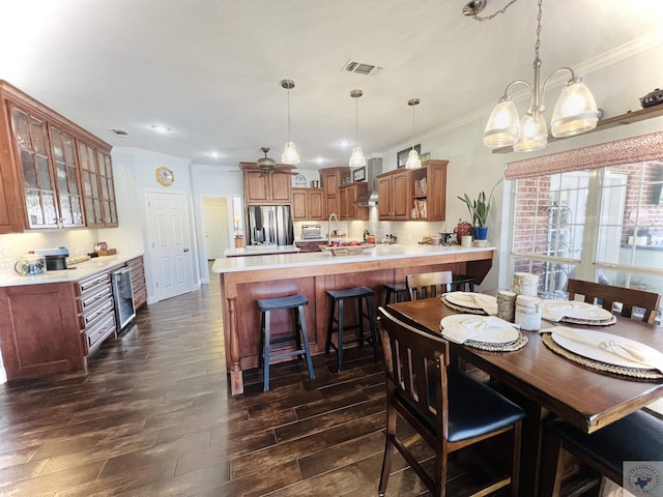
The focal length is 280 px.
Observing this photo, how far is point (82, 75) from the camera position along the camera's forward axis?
2.31 metres

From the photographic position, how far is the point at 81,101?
2.84 meters

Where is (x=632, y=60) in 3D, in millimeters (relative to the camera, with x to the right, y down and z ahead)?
(2311, -1444, 2125)

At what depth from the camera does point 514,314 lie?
152 centimetres

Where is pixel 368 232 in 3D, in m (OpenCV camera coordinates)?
(0.82, -0.36, 6.16)

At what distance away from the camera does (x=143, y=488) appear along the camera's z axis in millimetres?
1460

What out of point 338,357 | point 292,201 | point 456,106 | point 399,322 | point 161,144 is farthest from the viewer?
point 292,201

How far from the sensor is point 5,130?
2.48 metres

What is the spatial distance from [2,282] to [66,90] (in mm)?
1831

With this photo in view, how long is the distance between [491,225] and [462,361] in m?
2.09

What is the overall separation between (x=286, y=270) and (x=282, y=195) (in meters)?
3.86

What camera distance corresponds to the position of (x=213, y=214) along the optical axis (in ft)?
30.4

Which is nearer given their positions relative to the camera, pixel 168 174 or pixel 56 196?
pixel 56 196

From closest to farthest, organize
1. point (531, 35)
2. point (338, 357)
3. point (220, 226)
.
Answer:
point (531, 35)
point (338, 357)
point (220, 226)

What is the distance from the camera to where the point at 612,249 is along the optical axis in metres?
2.40

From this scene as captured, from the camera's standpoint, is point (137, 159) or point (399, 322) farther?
point (137, 159)

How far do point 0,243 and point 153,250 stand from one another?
2.22m

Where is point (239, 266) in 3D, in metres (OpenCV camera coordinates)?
(-0.77, 0.15, 2.32)

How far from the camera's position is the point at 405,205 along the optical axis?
172 inches

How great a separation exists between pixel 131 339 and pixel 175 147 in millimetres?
3092

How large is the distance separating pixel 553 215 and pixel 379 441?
2810mm

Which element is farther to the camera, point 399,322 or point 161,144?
point 161,144

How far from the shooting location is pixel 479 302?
1.79m
